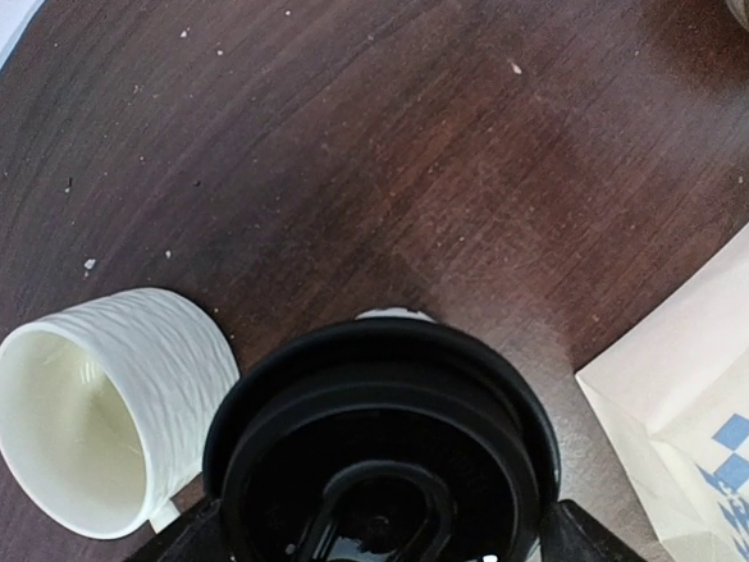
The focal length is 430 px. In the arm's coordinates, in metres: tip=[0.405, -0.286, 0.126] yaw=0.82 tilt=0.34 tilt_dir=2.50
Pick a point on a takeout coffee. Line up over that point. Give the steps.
Takeout coffee: at (384, 458)
Going straight down, the gripper lands at: (387, 527)
Offset right in the image ≈ -0.001 m
Offset up in the image ≈ 0.021 m
Image right, in the arm's axes = (cos(yaw), sin(yaw)) = (cos(0.82), sin(0.82)) = (0.682, 0.731)
Image up, in the arm's axes = (-sin(yaw), cos(yaw)) = (-0.731, 0.682)
Move = offset right × image right + offset up × image up = -0.001 × (0.682, 0.731) + 0.021 × (-0.731, 0.682) = (-0.016, 0.014) m
Goal = tip + move = (0.405, -0.286) + (-0.016, 0.014) = (0.389, -0.272) m
Distance to move = √((-0.016)² + 0.014²) = 0.021 m
Lined up to begin with (within 0.02 m)? 0.021 ≥ 0.02, so no
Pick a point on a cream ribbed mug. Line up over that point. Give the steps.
Cream ribbed mug: at (103, 414)
Going straight down, the gripper lands at: (387, 527)
Offset right in the image ≈ -0.166 m
Offset up in the image ≈ -0.020 m, ignoring height (the point only appears above the landing spot because of the viewpoint)
Image right, in the arm's axes = (cos(yaw), sin(yaw)) = (cos(0.82), sin(0.82)) = (0.682, 0.731)
Image up, in the arm's axes = (-sin(yaw), cos(yaw)) = (-0.731, 0.682)
Move = offset right × image right + offset up × image up = -0.166 × (0.682, 0.731) + (-0.020) × (-0.731, 0.682) = (-0.099, -0.135) m
Goal = tip + move = (0.405, -0.286) + (-0.099, -0.135) = (0.306, -0.421) m
Distance to move = √((-0.099)² + (-0.135)²) = 0.167 m
Lined up to begin with (within 0.02 m)? 0.167 ≥ 0.02, so no
